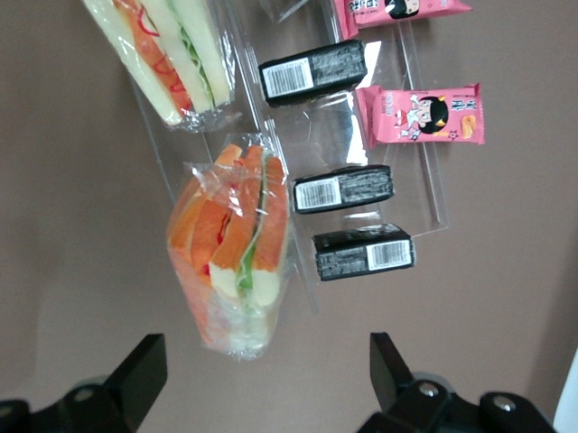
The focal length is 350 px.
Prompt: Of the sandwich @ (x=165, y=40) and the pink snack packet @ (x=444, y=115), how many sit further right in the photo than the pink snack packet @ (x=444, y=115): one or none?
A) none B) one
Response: A

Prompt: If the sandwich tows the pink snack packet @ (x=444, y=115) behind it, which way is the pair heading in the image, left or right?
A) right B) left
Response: B

